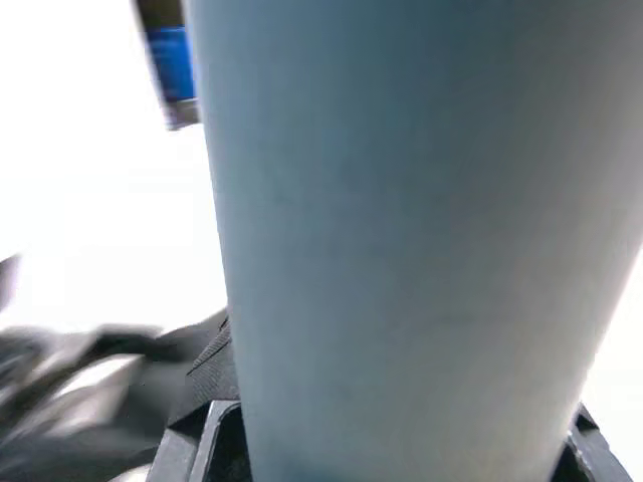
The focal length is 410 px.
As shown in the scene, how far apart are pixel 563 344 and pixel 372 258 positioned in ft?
0.086

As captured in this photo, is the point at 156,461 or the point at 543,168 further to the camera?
the point at 156,461

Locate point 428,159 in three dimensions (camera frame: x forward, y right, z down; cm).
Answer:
(3.7, 1.0, -0.7)

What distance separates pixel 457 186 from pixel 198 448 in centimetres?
5.3

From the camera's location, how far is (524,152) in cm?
3.7

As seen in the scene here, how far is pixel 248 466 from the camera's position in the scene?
0.215 feet

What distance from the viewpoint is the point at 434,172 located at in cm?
3.8

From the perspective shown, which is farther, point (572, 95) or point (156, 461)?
point (156, 461)

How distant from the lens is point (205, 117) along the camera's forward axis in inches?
1.80

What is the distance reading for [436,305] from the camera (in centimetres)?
4.3

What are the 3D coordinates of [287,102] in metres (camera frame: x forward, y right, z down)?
(0.039, -0.003, -0.013)

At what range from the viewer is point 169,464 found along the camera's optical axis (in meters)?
0.059

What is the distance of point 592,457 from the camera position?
61mm

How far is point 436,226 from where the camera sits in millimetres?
40

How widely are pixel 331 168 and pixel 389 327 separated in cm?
1.9

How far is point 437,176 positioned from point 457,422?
0.106 feet

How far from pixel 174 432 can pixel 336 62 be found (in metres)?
0.058

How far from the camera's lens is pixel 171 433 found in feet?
0.206

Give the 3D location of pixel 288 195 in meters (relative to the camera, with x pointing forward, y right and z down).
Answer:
(0.042, -0.003, -0.004)
